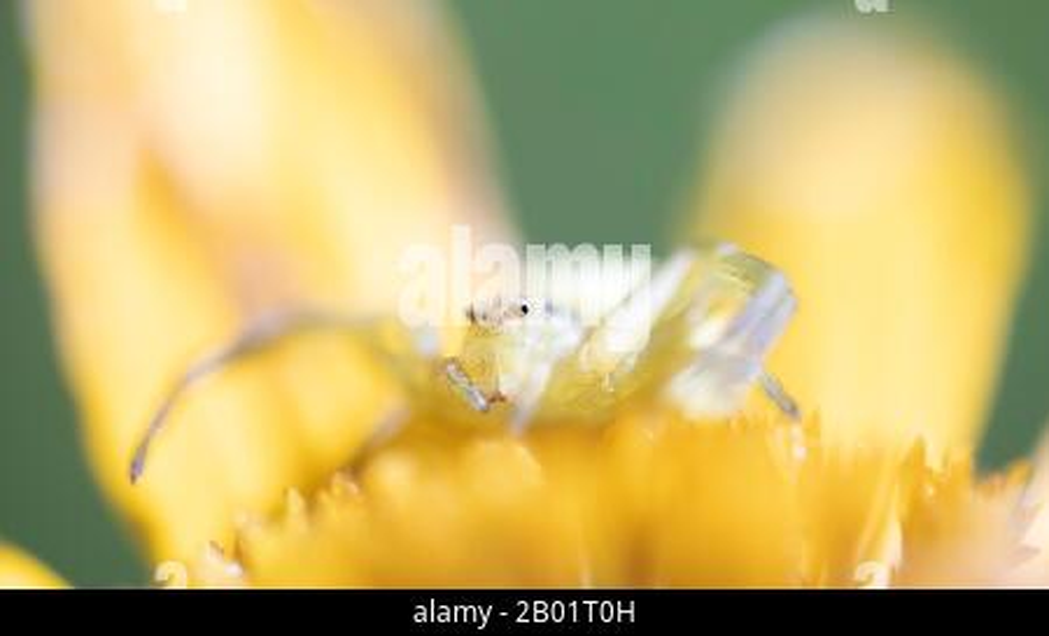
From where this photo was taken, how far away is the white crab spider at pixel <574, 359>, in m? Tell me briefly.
Measured from the camera, the white crab spider at pixel <574, 359> is 0.051 meters away.
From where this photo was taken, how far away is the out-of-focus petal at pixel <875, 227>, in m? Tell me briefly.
Measured from the camera, the out-of-focus petal at pixel <875, 227> is 0.053 meters away.
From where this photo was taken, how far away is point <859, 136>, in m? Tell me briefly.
Measured from the camera, point <859, 136> is 0.053 meters away.
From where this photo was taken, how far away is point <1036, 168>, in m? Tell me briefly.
Measured from the camera, point <1036, 168> is 0.053 meters away.
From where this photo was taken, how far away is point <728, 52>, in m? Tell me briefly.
Measured from the camera, point <728, 52> is 0.052 meters away.
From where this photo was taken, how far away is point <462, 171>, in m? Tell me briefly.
Measured from the camera, point <462, 171> is 0.053 meters away.
